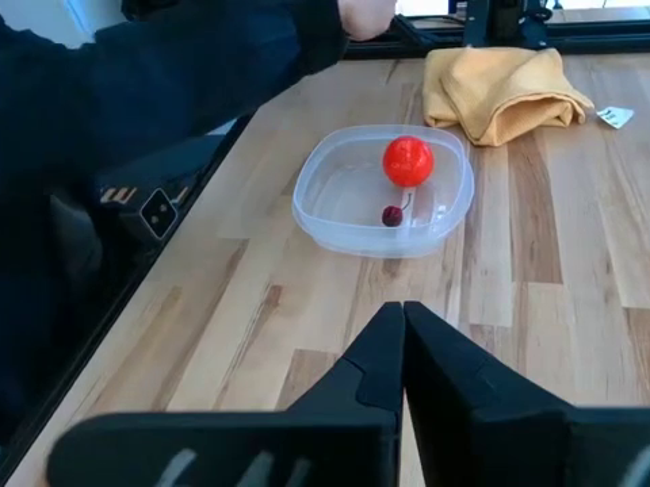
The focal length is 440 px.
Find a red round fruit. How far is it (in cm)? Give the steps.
Location: (408, 157)
Endpoints: (408, 135), (408, 186)
Size in the image = 186 - 135 = 51 px
Real size: about 5.3 cm
Depth = focal length * real size / size in the image = 440 * 5.3 / 51 = 45.7 cm
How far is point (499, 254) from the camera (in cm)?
42.4
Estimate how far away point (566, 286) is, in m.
0.390
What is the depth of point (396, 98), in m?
0.653
